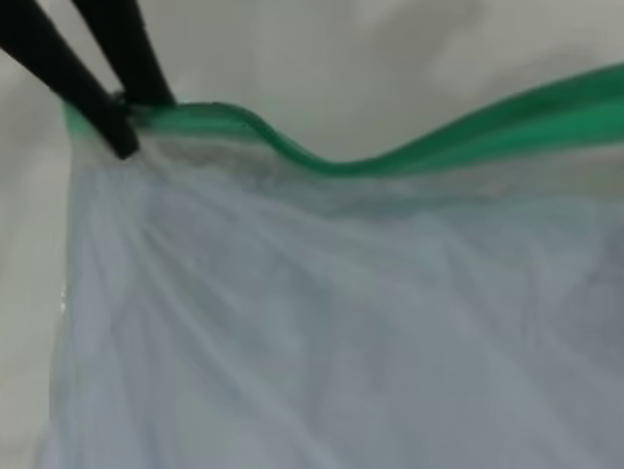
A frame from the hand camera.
For the log: distance between pixel (610,191) and the green zipper at (612,109) (centimetres)?
2.6 centimeters

Tell me how far it is between pixel (496,70) and pixel (80,177). (Unit: centimetres)
14.7 centimeters

Depth to pixel (250,64), please. (Unit: centimetres)
42.6 centimeters

From where this photo was taken, how far away is the green zipper at (612,109) (centimetres)?
35.5 centimeters

